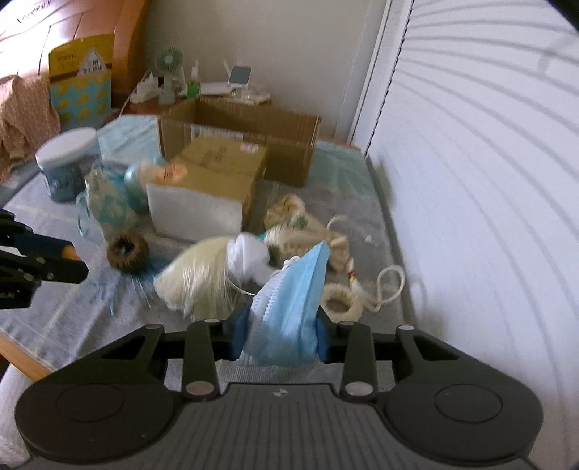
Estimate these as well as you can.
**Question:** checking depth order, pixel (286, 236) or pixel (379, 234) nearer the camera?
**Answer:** Pixel (286, 236).

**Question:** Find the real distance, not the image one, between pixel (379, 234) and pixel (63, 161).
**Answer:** Roughly 40.8 centimetres.

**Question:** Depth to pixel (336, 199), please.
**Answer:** Roughly 34.6 centimetres.

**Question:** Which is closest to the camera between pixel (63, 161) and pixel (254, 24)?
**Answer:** Pixel (63, 161).

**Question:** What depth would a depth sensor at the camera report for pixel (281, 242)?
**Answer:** Roughly 22.9 centimetres.

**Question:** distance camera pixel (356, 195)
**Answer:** Roughly 36.4 centimetres.

